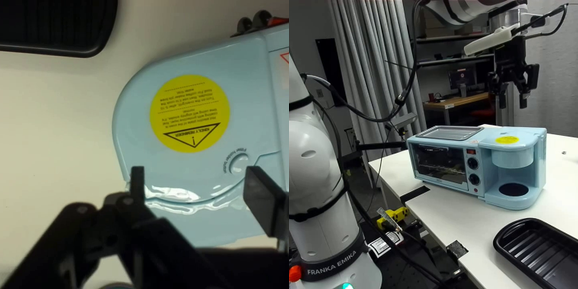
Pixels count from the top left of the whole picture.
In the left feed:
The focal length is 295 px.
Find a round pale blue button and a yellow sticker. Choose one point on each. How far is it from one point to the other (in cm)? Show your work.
Round pale blue button: at (238, 164), depth ≈ 24.9 cm
Yellow sticker: at (189, 114), depth ≈ 23.9 cm
Offset in the image plane ≈ 5.9 cm
Depth offset = 24.9 - 23.9 = 1.0 cm
Straight-line distance = sqrt(offset in the image plane^2 + depth offset^2) = sqrt(5.9^2 + 1.0^2) = 6.0 cm
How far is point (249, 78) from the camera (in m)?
0.230
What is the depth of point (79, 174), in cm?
49.1
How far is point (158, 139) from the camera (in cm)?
24.7
